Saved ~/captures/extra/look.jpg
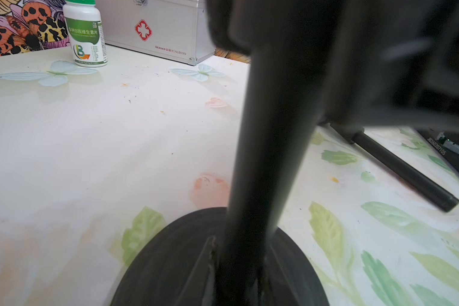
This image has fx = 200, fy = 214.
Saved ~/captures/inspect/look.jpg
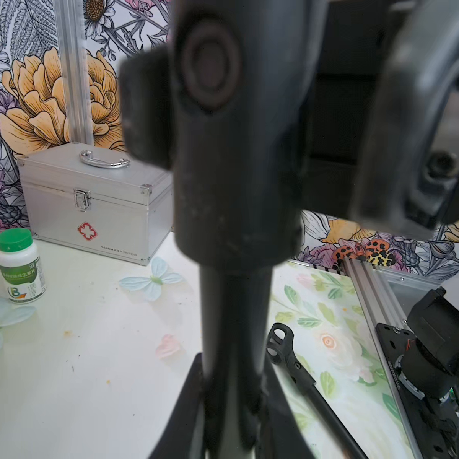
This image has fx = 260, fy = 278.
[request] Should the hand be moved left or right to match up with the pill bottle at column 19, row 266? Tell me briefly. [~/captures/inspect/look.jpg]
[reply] Left!
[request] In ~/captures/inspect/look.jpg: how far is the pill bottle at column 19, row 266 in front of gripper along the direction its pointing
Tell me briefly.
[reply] Something like 24.9 cm.
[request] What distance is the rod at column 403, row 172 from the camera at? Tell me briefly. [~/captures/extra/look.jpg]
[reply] Maybe 23.2 cm.
